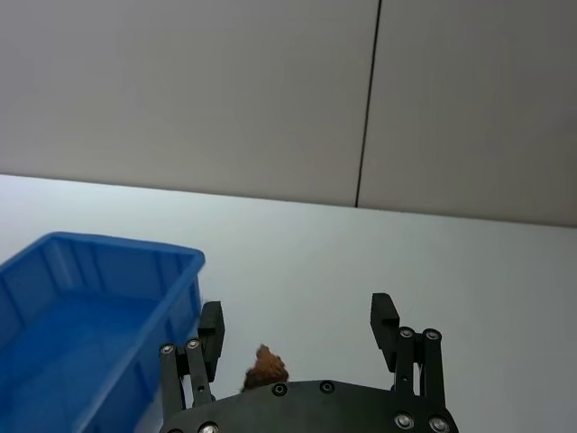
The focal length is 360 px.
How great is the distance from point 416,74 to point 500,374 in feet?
1.21

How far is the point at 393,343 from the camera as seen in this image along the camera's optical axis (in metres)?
0.15

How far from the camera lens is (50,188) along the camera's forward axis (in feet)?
2.04

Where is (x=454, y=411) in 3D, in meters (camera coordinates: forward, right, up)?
(0.283, 0.135, -0.157)

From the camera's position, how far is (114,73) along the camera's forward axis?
21.77 inches

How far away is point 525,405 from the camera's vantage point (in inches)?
11.36

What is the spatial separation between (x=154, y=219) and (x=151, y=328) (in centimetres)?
30.5

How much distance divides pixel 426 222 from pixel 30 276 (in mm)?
507

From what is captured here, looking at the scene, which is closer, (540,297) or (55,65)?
(540,297)

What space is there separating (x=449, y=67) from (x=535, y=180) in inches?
8.25

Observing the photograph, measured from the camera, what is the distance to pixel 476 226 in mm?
531

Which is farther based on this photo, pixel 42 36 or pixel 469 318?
pixel 42 36

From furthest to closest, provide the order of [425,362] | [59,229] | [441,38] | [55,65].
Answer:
[55,65] → [59,229] → [441,38] → [425,362]

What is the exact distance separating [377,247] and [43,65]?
591mm

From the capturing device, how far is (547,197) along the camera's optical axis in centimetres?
51.5

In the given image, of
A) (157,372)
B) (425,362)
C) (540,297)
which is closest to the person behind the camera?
(425,362)

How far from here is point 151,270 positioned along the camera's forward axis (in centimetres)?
36.4

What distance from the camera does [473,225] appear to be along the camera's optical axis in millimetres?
536

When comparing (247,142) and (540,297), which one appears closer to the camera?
(540,297)

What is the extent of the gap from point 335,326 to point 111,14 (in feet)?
1.74

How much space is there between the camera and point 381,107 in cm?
50.5

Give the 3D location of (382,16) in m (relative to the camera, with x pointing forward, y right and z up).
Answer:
(0.452, 0.122, 0.257)

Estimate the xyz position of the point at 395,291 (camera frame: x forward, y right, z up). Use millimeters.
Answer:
(408, 124, -86)
